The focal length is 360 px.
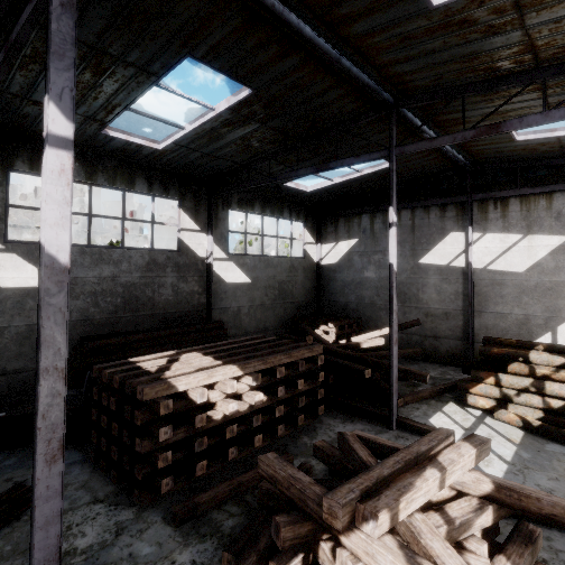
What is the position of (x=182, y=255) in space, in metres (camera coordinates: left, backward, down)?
(3.94, -13.89, -1.11)

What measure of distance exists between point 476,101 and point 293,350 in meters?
8.06

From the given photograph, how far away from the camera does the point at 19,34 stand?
4.46 metres

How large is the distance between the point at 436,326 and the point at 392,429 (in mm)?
8306

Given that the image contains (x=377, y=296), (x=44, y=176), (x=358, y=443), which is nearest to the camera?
(x=44, y=176)

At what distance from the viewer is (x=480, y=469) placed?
7909 millimetres

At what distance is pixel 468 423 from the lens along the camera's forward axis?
1023 cm

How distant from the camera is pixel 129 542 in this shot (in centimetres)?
563

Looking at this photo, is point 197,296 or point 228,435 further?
point 197,296

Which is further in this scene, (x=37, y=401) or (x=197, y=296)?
(x=197, y=296)

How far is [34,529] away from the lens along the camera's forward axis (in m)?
3.52

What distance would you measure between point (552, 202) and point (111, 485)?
54.3 feet

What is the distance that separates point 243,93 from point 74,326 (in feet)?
28.0

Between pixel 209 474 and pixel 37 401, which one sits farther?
pixel 209 474

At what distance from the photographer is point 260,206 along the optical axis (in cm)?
1708

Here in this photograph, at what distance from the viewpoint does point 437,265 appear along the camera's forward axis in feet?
54.0

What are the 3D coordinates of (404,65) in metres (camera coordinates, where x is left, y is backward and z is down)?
(-2.67, -7.65, -4.78)

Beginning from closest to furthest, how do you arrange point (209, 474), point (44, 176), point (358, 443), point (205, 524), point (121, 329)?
point (44, 176), point (358, 443), point (205, 524), point (209, 474), point (121, 329)

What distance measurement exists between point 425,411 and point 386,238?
934 cm

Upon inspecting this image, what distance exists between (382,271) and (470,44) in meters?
12.3

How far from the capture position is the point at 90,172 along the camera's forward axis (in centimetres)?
1117

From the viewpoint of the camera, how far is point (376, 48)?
7.08 m

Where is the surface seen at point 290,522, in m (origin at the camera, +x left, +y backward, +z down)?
(-0.08, -3.92, 2.49)
